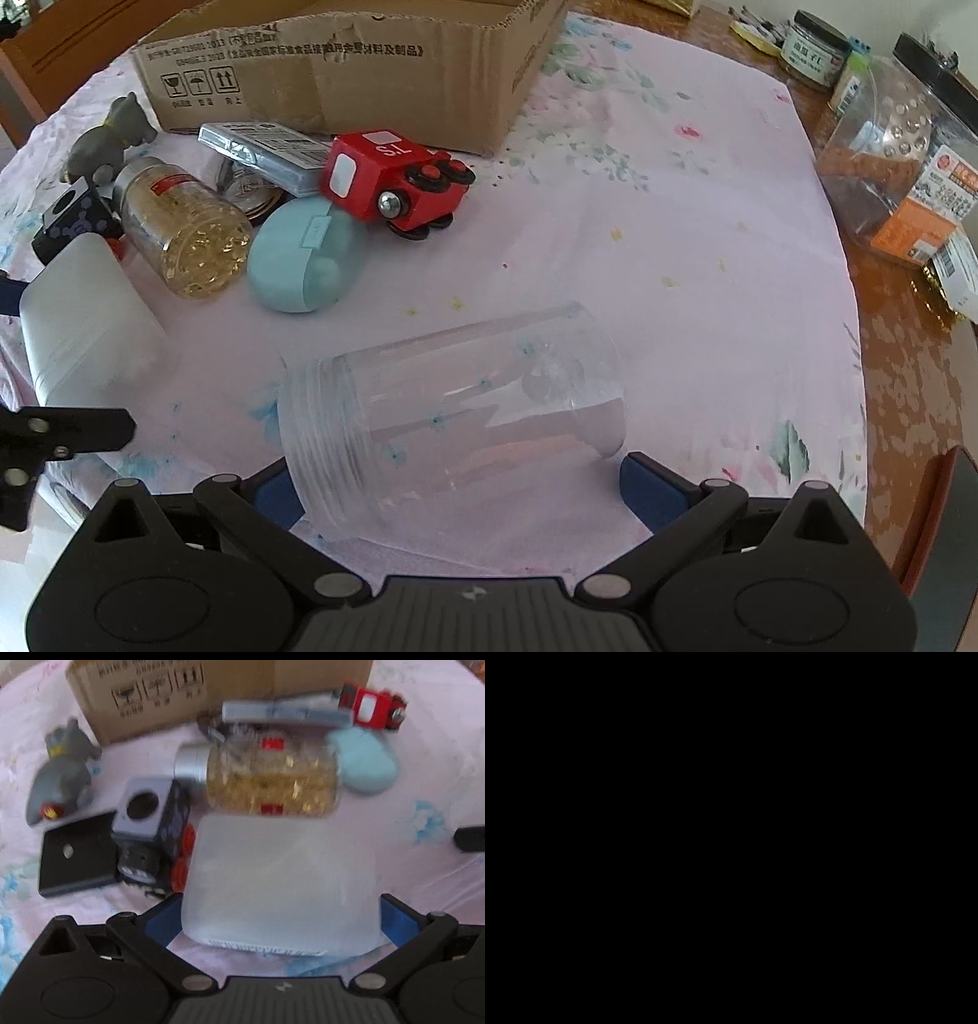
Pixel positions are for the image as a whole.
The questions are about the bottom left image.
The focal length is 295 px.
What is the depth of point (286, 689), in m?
0.231
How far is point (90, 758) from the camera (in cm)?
20.2
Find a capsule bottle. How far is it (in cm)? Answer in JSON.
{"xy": [265, 779], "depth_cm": 15.4}
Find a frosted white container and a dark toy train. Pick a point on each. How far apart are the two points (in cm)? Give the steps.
Frosted white container: at (281, 876), depth ≈ 12.4 cm
Dark toy train: at (151, 833), depth ≈ 12.1 cm
Difference across the image ≈ 6.0 cm
Depth difference = 12.4 - 12.1 = 0.3 cm
Total distance = sqrt(difference across the image^2 + depth difference^2) = sqrt(6.0^2 + 0.3^2) = 6.0 cm
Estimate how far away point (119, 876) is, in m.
0.153
